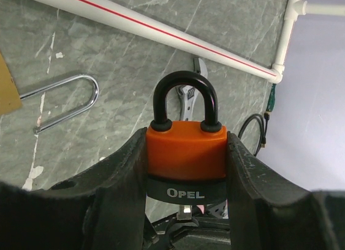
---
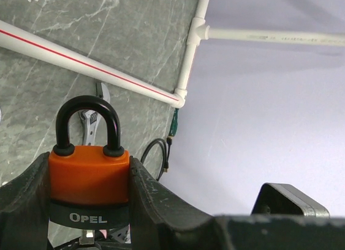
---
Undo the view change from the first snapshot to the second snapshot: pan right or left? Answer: left
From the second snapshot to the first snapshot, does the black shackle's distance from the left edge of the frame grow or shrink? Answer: grow
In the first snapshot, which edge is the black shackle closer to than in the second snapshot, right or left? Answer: right
